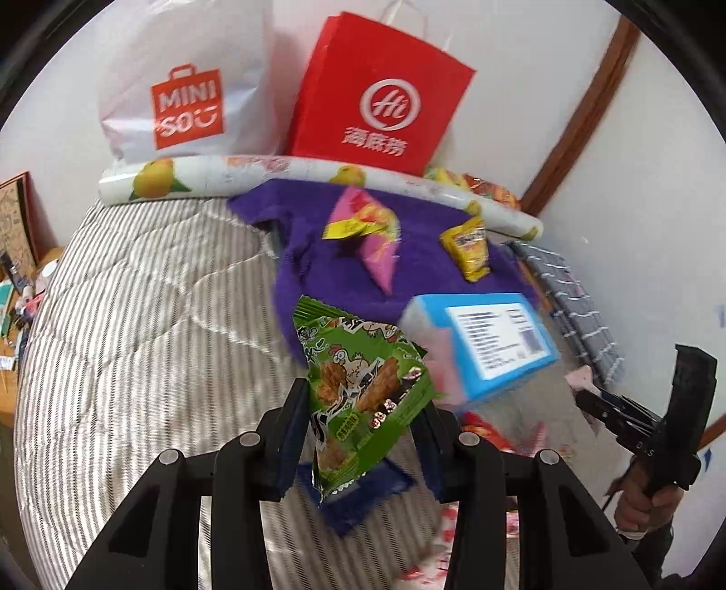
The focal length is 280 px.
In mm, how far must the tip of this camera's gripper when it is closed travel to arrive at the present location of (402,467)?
92

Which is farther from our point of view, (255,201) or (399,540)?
(255,201)

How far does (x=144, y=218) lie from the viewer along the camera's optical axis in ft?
0.78

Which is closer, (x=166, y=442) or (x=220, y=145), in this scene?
(x=166, y=442)

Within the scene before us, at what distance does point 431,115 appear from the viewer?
0.33m

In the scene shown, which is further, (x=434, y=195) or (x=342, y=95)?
(x=434, y=195)

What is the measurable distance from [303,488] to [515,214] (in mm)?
626

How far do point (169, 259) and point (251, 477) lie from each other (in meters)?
0.24

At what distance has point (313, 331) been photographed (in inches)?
4.75

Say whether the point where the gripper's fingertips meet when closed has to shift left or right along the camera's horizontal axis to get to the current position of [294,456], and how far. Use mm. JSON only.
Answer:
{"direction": "left", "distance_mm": 21}

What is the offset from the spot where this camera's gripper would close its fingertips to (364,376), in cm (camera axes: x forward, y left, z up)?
(-3.5, -0.2, 1.4)

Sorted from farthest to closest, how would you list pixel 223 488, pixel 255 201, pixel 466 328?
pixel 255 201 > pixel 466 328 > pixel 223 488

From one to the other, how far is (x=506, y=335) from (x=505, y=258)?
0.22 metres

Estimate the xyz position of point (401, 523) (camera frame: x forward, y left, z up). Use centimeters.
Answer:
(14.9, -3.0, -14.0)

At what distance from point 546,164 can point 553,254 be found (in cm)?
31.9

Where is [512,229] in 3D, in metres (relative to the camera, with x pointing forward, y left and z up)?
(0.531, -0.344, 0.192)

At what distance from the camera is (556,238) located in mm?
643

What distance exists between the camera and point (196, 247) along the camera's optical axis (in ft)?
0.79

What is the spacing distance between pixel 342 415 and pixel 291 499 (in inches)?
3.82

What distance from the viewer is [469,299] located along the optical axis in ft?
0.74

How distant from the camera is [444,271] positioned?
0.34 m

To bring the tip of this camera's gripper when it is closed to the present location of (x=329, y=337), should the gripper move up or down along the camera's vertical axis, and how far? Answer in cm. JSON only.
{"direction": "up", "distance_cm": 2.6}

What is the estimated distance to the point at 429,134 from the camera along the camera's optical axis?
0.36 metres

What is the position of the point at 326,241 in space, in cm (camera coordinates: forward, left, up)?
(29.8, 3.5, 8.2)

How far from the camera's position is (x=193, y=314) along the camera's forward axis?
19.8 centimetres

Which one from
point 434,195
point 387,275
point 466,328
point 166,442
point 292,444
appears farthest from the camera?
point 434,195

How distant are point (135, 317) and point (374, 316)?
7.77 inches
